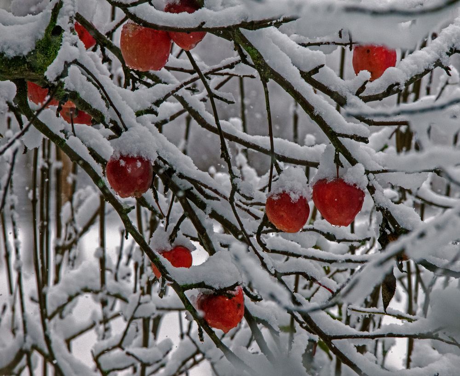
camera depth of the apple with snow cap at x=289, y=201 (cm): 102.5
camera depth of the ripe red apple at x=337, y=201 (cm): 101.1
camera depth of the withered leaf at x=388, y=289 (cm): 95.5
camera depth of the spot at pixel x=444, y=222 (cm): 59.3
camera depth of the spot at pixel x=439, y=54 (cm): 100.9
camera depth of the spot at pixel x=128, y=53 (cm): 105.8
